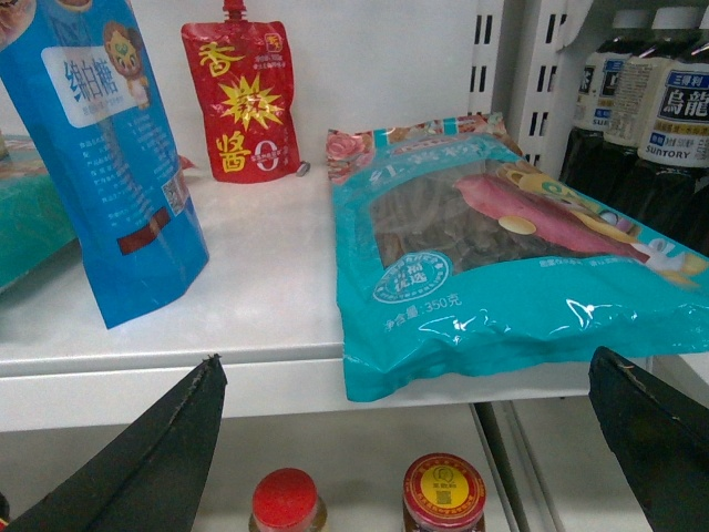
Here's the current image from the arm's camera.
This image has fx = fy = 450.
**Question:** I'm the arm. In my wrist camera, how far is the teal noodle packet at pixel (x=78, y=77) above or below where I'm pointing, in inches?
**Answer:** up 1.9 in

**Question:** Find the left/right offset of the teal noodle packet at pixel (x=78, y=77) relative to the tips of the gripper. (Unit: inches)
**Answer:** left 5.4 in

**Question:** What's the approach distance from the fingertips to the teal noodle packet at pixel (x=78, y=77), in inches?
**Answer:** roughly 5.7 in

